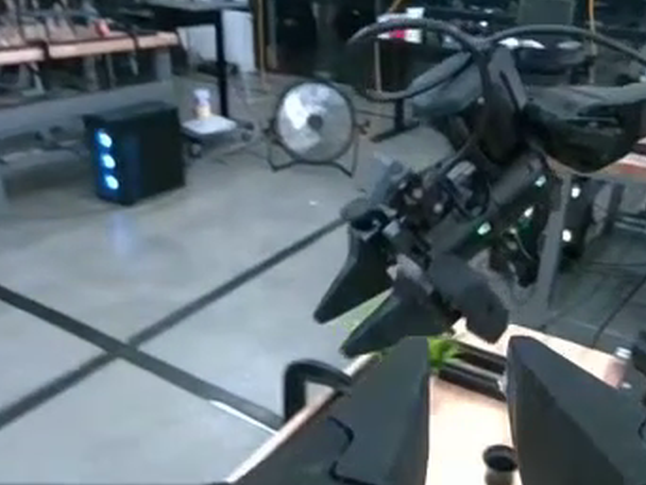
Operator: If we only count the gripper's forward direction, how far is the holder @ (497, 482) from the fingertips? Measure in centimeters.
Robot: 32.3 cm.
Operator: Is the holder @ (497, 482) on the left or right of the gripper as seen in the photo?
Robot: Right.
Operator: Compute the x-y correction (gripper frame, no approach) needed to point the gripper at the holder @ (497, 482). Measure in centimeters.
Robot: 5.8 cm right; 29.3 cm down.
